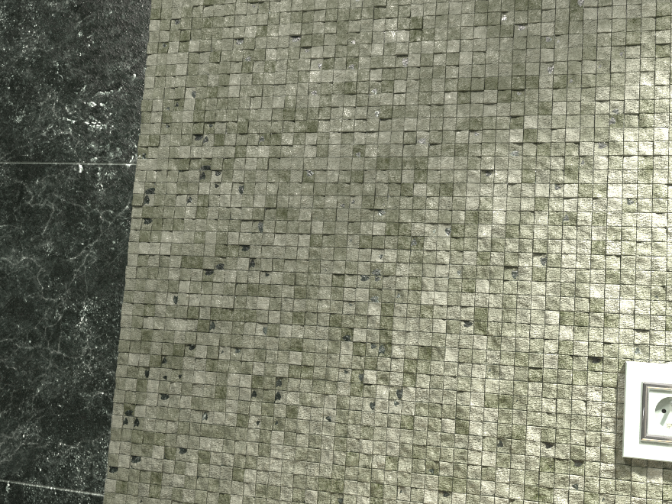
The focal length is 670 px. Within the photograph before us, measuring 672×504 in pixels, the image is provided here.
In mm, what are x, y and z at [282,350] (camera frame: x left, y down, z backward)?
(82, 153, -1062)

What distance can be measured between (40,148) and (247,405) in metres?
0.61

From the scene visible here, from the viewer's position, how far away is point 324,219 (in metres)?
1.06

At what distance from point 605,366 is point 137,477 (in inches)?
29.8

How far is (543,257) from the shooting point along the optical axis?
36.7 inches

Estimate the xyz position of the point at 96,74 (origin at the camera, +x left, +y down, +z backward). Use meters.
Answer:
(0.42, -0.31, -1.25)

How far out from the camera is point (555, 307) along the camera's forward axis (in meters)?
0.91

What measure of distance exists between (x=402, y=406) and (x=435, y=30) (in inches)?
22.7

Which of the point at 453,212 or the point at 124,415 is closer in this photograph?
the point at 453,212

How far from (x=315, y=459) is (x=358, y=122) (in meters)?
0.52

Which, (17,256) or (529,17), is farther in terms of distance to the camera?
(17,256)

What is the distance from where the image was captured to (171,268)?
115 centimetres

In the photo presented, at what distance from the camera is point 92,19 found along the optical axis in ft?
4.16

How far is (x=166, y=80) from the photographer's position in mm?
1195

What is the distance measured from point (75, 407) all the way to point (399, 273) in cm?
60

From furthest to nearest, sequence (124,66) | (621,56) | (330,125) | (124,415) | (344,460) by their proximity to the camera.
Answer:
(124,66)
(124,415)
(330,125)
(344,460)
(621,56)

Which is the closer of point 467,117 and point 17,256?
point 467,117

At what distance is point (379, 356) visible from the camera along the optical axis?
1006 mm

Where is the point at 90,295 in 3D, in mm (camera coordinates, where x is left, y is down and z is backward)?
(411, 75, -1202)

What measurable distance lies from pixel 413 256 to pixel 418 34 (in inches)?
13.8

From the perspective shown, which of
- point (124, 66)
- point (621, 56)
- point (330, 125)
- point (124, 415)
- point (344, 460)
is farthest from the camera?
point (124, 66)

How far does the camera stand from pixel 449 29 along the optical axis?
1020mm

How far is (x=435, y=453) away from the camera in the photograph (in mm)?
956
